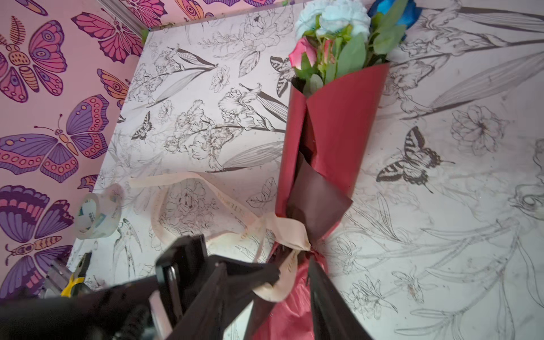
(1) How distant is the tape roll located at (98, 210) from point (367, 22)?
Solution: 63.1 cm
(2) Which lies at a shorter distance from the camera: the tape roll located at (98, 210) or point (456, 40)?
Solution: Point (456, 40)
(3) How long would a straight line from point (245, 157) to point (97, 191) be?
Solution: 48.3 cm
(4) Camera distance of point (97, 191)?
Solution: 54.9 cm
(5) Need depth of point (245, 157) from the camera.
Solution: 37.9 cm
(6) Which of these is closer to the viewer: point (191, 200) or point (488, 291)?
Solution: Point (488, 291)
